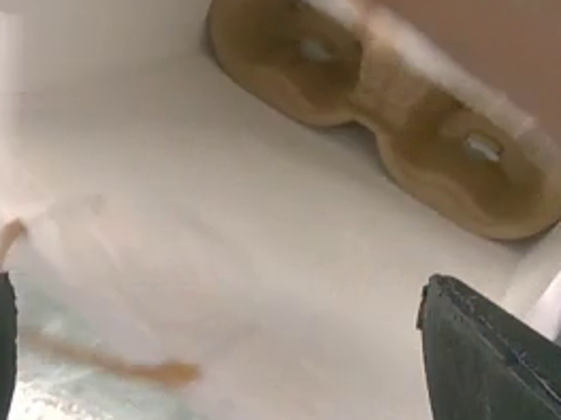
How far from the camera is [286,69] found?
1.482ft

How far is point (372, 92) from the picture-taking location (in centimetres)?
44.3

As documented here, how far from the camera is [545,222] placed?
0.423 m

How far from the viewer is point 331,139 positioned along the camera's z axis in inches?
18.01

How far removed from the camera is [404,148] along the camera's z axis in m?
0.439
